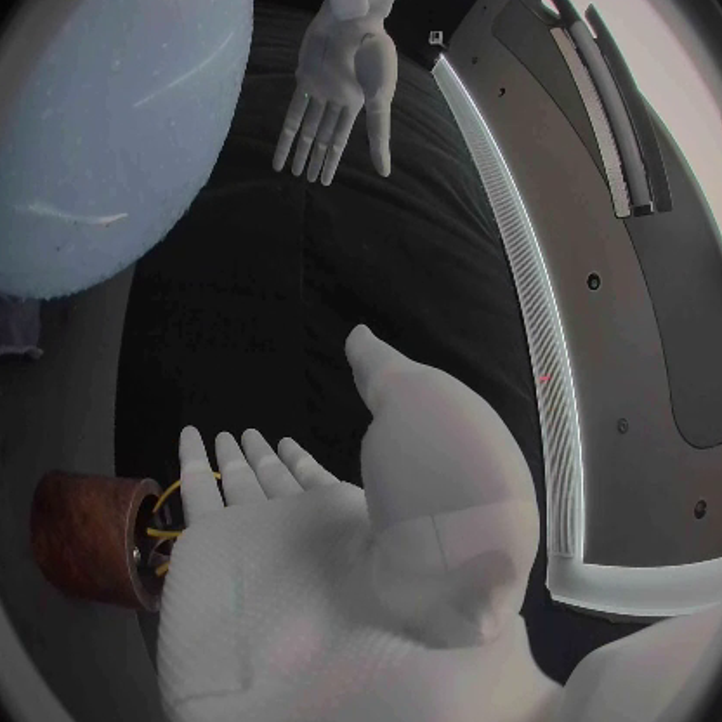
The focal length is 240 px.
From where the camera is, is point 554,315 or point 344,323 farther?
point 554,315

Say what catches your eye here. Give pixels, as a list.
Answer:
- brown cup (89, 537)

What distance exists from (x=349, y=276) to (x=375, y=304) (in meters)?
0.11

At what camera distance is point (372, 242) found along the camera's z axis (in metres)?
0.81

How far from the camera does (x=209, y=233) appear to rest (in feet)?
1.81

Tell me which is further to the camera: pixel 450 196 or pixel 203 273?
pixel 450 196

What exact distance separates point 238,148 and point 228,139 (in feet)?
0.19

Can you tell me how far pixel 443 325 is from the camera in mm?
914

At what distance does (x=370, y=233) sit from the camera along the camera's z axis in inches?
32.31

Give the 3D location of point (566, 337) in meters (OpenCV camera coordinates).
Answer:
(1.178, -0.116, 1.035)

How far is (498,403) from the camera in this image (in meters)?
1.00

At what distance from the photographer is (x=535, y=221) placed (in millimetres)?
1146

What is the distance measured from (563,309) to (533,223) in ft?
1.59

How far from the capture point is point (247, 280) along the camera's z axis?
1.910ft

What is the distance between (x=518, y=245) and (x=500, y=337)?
602 mm

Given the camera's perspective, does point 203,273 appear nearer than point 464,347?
Yes

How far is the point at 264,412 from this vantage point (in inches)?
21.36

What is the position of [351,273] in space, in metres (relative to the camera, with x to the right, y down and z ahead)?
(-0.031, -0.228, 0.742)
